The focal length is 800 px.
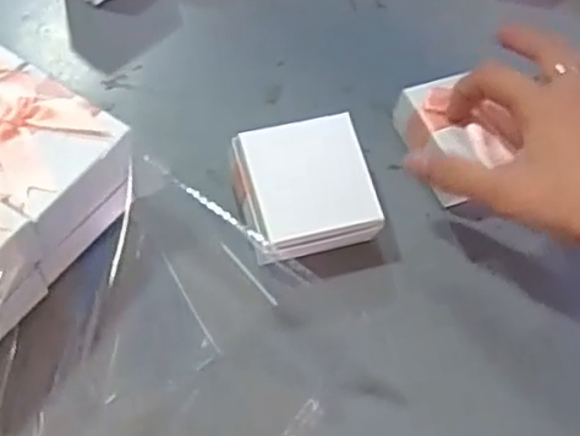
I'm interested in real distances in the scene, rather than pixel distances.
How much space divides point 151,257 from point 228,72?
0.486 feet

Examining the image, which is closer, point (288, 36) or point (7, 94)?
point (7, 94)

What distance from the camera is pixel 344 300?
447mm

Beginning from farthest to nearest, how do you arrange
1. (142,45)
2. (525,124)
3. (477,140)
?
(142,45)
(477,140)
(525,124)

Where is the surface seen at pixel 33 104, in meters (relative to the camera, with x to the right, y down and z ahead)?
(-0.132, -0.058, 0.402)

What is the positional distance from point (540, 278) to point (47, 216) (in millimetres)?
285

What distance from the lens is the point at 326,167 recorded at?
1.495ft

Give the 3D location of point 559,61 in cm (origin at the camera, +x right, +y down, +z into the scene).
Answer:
(15.1, -8.8, 46.0)

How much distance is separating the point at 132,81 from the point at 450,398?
0.908ft

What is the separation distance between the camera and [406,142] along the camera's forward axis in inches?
20.13

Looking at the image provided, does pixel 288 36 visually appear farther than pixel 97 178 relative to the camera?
Yes

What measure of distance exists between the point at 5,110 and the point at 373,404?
242 millimetres

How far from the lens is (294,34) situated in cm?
55.4

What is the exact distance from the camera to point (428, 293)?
1.519 ft

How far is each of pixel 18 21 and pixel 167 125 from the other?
135 mm

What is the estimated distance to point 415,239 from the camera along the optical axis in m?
0.484

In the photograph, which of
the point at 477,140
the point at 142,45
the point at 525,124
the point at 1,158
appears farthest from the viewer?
the point at 142,45

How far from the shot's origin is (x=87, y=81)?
0.515 meters

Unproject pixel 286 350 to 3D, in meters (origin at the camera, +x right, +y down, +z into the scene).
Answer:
(-0.002, 0.071, 0.435)

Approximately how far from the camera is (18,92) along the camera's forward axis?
0.405 m

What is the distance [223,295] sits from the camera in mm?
449

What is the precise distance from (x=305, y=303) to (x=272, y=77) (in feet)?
0.549

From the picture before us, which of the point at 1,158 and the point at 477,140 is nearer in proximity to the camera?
the point at 1,158
